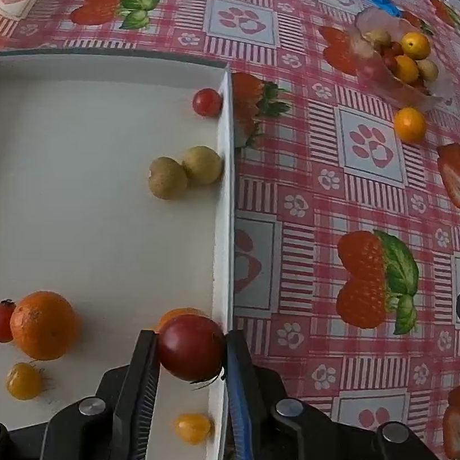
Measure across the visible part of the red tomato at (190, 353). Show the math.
Real size ≈ 2.3 cm
Edge pixels: (190, 314), (190, 381)
Apparent size = 381 − 314 = 67 px
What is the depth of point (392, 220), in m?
0.267
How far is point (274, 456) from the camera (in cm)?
6.4
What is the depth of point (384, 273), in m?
0.254
